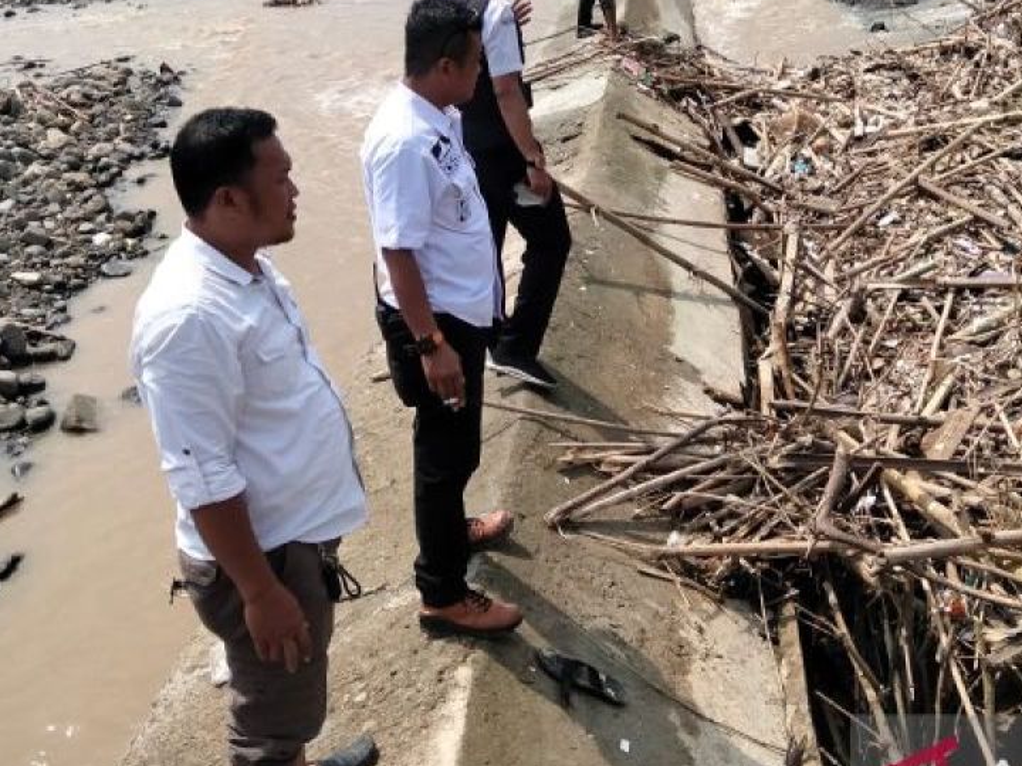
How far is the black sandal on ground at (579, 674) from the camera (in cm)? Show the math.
Opposite edges: (535, 666), (622, 689)
Physical span ≈ 25.8 cm
Span in pixels = √((622 − 535)² + (689 − 666)²) = 90 px
Focal length ≈ 1110 px
Depth = focal length × physical span / span in pixels = 1110 × 25.8 / 90 = 318.2 cm
